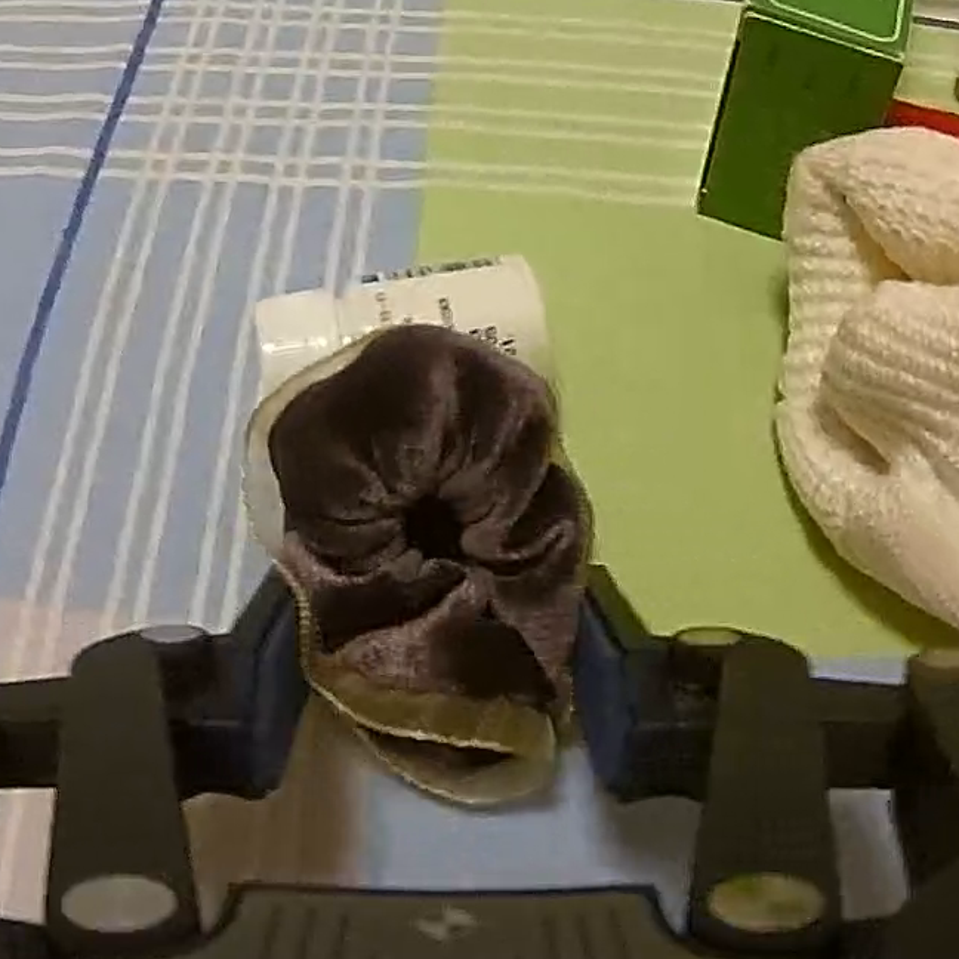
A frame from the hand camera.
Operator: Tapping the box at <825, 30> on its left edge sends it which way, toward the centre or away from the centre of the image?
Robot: away from the centre
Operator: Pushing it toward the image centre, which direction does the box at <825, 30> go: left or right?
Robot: left
